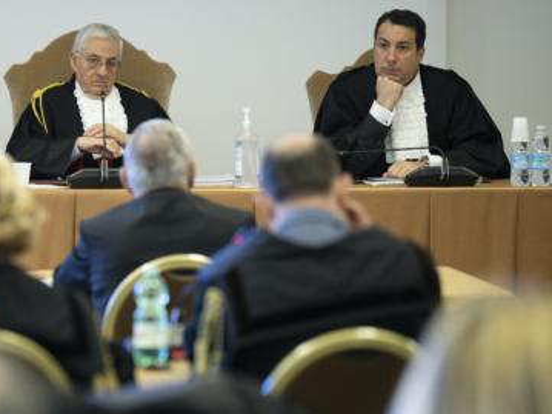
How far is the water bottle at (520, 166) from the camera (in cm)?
1227.7
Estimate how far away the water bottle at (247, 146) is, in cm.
1205.2
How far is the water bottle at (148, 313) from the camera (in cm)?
670.7
